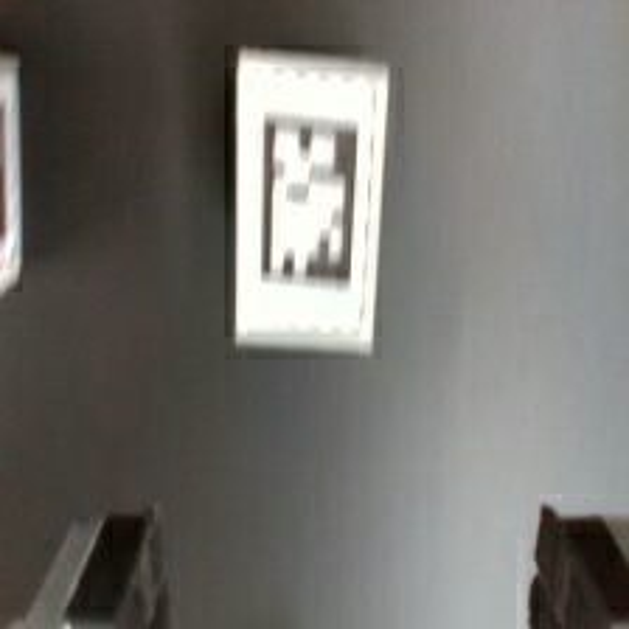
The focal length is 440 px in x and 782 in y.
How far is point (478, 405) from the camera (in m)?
0.14
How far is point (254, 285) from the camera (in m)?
0.10
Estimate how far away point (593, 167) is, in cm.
12.8
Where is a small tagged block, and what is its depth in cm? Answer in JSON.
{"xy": [310, 130], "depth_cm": 9.2}
